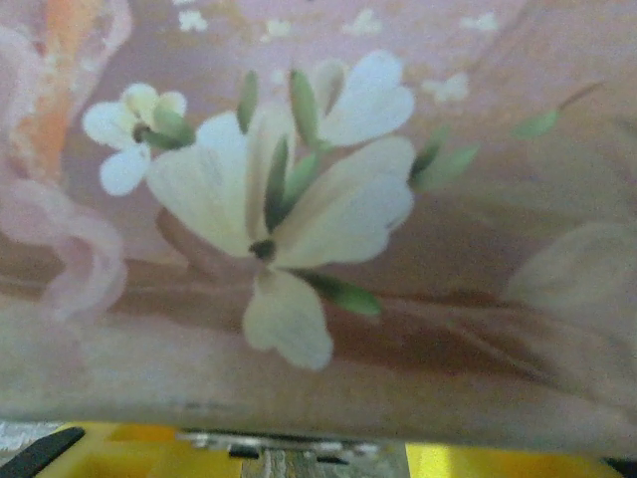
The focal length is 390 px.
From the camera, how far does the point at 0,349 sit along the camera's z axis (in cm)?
7.0
